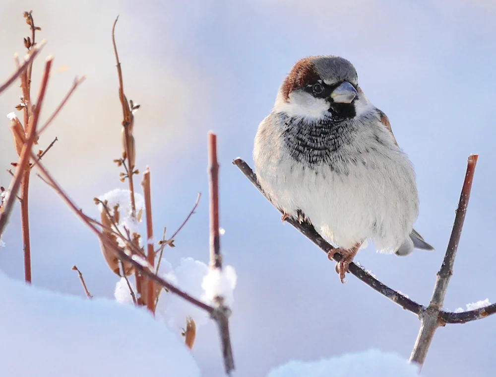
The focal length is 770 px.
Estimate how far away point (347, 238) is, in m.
0.49
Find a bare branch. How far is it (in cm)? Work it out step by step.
Location: (444, 273)
Endpoints: (418, 363), (476, 156)
Apparent span = sqrt((476 - 418)^2 + (363 - 156)^2) = 215 px
Real span ≈ 9.6 cm
Depth = focal length * real span / apparent span = 770 * 9.6 / 215 = 34.4 cm
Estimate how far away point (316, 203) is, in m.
0.47
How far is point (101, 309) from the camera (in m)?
0.22
